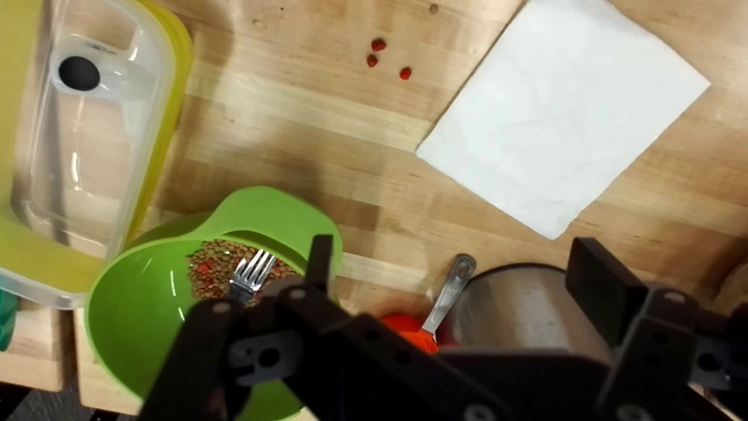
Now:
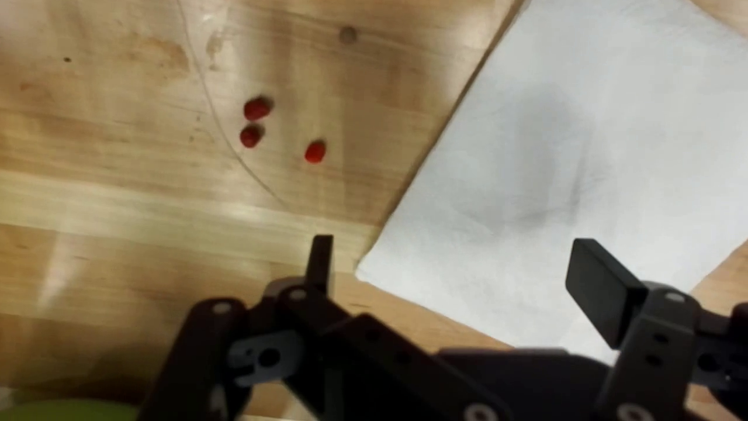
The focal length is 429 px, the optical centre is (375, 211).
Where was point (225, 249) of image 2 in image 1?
[342, 130]
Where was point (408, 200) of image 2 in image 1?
[453, 107]
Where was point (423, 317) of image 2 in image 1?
[452, 187]
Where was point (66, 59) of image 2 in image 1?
[281, 8]
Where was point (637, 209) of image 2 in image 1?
[582, 124]
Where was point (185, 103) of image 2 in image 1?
[339, 38]
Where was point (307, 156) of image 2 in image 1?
[400, 76]
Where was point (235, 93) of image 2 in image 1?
[368, 35]
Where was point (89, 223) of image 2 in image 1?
[268, 106]
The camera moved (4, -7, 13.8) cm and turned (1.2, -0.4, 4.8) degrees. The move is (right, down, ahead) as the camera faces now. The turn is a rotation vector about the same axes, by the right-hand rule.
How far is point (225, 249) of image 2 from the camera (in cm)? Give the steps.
In image 1: (342, 130)
Lens distortion: small
Without the rotation = (342, 130) rotated by (-1.2, 0.4, -4.8) degrees = (339, 142)
Shift in x = 339 - 225 = 114 px
Pixels from centre = 339 - 375 = -36 px
Depth = (focal length × move right - pixels from centre × move ahead) / shift = (429 × 4 - (-36) × 13.8) / 114 = (1716 - (-496.8)) / 114 = 2212.8 / 114 = 19.4 cm
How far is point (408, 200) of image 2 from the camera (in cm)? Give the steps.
In image 1: (453, 107)
Lens distortion: small
Without the rotation = (453, 107) rotated by (-1.2, 0.4, -4.8) degrees = (447, 110)
Shift in y = 110 - 200 = -90 px
Pixels from centre = 110 - 211 = -101 px
Depth = (focal length × move down - pixels from centre × move ahead) / shift = (429 × (-7) - (-101) × 13.8) / (-90) = (-3003 - (-1393.8)) / (-90) = -1609.2 / (-90) = 17.9 cm
